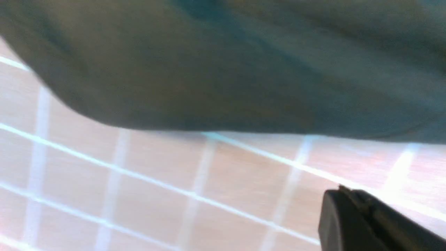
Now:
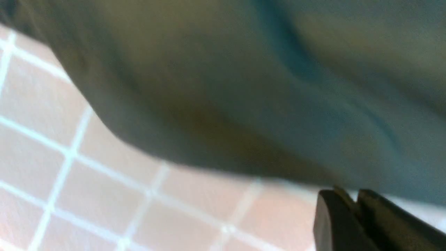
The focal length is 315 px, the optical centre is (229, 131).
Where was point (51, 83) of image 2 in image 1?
[11, 77]
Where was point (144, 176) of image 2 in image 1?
[105, 151]
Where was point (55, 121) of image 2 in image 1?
[20, 112]
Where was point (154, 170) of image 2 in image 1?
[113, 143]
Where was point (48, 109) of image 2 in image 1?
[13, 102]
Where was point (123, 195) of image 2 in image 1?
[91, 172]
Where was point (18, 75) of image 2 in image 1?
out of view
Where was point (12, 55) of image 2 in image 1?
out of view
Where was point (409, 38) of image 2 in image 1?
out of view
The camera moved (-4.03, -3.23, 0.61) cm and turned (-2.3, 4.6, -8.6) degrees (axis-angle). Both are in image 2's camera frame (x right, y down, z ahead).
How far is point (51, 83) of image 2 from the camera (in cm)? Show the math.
In image 1: (11, 77)
Lens distortion: small
With the camera's turn undone = (11, 77) rotated by (2.3, -4.6, 8.6) degrees = (-19, 24)
Shift in x = -19 - 51 = -70 px
Pixels from centre = -19 - 229 = -248 px
Depth = (focal length * move right - pixels from centre * move ahead) / shift = (315 * (-4.03) - (-248) * 0.61) / (-70) = (-1269.45 - (-151.28)) / (-70) = -1118.17 / (-70) = 16.0 cm
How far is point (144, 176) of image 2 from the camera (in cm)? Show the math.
In image 1: (105, 151)
Lens distortion: small
With the camera's turn undone = (105, 151) rotated by (2.3, -4.6, 8.6) degrees = (74, 118)
Shift in x = 74 - 144 = -70 px
Pixels from centre = 74 - 229 = -155 px
Depth = (focal length * move right - pixels from centre * move ahead) / shift = (315 * (-4.03) - (-155) * 0.61) / (-70) = (-1269.45 - (-94.55)) / (-70) = -1174.9 / (-70) = 16.8 cm
